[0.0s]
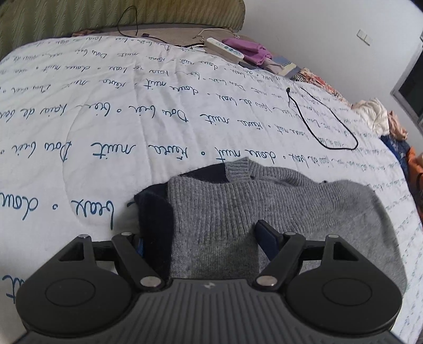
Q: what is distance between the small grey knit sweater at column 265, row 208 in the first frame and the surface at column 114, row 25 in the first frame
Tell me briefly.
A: Just about 87.4 centimetres.
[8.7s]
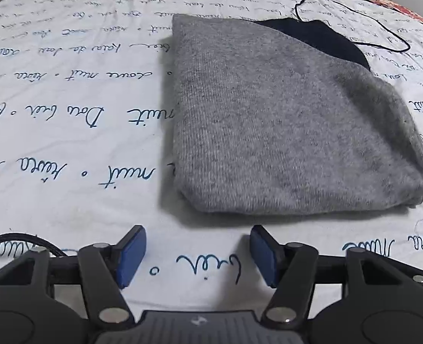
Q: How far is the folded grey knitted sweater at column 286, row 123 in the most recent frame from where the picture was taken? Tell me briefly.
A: About 20.1 centimetres.
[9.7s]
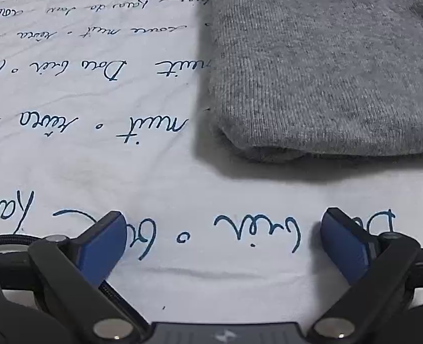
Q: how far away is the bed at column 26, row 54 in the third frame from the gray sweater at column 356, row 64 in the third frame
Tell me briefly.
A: roughly 24.9 centimetres
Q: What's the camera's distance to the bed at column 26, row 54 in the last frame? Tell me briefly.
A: Approximately 27.4 centimetres.
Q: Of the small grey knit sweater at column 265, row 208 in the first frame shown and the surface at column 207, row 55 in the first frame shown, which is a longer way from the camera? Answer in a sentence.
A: That's the surface at column 207, row 55 in the first frame shown.
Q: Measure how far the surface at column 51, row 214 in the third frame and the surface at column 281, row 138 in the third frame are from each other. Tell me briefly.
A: Straight line: 10.5 centimetres.
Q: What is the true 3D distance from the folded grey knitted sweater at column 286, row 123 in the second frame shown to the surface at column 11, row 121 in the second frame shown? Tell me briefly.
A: Around 23.4 centimetres, point to point.
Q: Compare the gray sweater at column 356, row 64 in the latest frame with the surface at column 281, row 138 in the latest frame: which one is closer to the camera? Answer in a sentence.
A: I'd say the surface at column 281, row 138 in the latest frame.
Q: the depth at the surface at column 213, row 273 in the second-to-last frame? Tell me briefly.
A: 14.9 centimetres from the camera.
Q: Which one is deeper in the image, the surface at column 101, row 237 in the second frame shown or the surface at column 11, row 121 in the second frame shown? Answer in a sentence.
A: It's the surface at column 11, row 121 in the second frame shown.
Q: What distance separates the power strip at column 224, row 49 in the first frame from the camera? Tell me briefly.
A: About 67.8 centimetres.
